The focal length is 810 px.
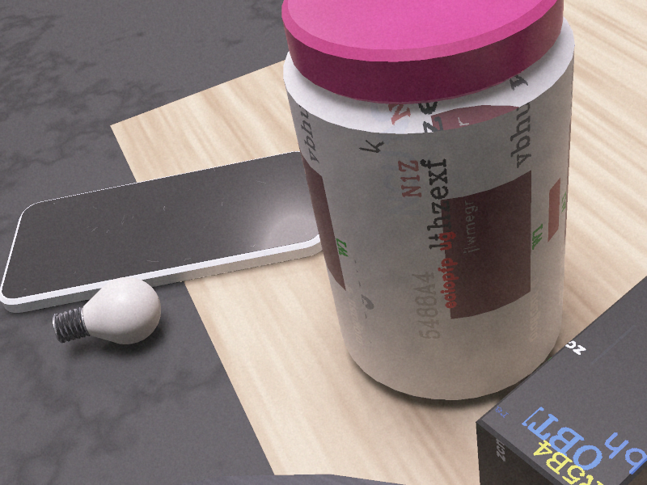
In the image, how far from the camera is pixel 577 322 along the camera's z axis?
11.41 inches

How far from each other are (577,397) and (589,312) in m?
0.138

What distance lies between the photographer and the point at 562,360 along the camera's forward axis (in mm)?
169

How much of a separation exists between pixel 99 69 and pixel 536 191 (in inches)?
13.68

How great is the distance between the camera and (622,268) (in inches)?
12.00

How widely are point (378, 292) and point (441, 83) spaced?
2.91 inches

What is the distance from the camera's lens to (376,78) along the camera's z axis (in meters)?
0.192

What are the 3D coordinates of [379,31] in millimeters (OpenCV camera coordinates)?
(13, -51, 195)

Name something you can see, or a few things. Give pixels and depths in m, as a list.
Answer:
- phone (161, 231): 0.353 m

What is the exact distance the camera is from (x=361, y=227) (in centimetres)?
22.6

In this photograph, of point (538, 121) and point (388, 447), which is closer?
point (538, 121)

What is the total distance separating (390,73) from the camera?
0.190 m

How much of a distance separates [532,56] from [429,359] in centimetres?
10.2

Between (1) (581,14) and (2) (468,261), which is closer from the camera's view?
(2) (468,261)

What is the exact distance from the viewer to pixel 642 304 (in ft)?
0.578

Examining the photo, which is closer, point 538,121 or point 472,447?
point 538,121

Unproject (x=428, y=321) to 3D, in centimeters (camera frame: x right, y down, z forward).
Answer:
(3.1, 2.3, 24.2)

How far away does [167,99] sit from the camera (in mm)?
453
